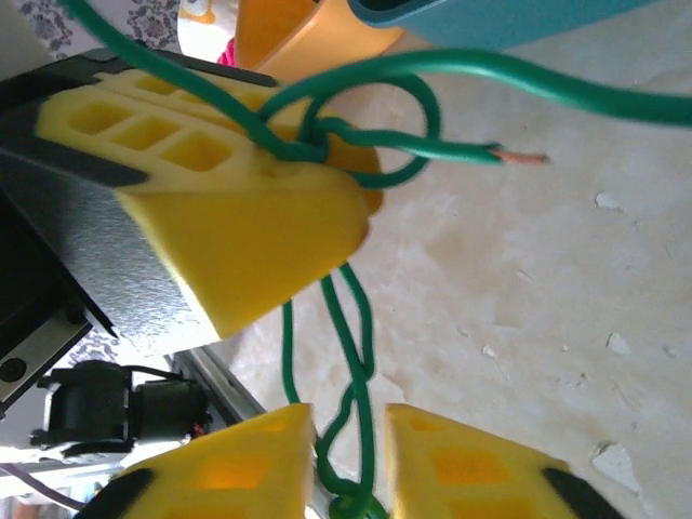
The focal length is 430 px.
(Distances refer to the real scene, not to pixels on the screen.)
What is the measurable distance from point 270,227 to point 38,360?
8.3 cm

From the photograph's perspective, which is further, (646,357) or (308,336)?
(308,336)

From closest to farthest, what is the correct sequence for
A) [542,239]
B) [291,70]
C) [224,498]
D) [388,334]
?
[224,498]
[542,239]
[388,334]
[291,70]

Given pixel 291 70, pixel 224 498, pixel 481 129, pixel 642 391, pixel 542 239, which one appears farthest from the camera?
pixel 291 70

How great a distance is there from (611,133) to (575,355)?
0.088m

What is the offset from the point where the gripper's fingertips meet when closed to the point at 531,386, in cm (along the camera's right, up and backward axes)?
(7.8, -1.6, -8.5)

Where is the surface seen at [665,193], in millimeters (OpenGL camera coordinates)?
(113, 25, -149)

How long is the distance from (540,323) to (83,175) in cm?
17.2

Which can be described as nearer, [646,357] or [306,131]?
[306,131]

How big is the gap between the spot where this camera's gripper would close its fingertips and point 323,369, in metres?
0.208

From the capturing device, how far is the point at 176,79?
0.238ft

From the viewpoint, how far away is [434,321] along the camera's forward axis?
22.5 cm

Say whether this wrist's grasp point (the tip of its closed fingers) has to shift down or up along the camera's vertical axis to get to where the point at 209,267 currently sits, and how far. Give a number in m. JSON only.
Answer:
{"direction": "up", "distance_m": 0.035}

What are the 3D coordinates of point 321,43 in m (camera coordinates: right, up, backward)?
(-0.015, 0.137, -0.263)

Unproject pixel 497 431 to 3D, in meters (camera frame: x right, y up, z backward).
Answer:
(0.067, -0.075, -0.188)

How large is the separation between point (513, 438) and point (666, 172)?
0.120m

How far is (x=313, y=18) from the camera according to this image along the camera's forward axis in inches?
9.33

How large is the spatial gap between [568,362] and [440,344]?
0.065 meters

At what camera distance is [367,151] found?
0.082m

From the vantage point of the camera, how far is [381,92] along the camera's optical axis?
285 mm

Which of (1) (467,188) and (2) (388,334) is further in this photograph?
(2) (388,334)

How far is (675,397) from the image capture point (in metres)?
0.139

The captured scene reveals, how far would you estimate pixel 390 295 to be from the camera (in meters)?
0.254

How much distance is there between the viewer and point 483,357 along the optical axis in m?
0.199

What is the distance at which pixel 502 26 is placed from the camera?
17.4cm

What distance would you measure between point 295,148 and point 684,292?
5.58 inches

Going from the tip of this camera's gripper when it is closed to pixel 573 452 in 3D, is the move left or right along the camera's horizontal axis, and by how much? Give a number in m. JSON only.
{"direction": "right", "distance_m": 0.087}
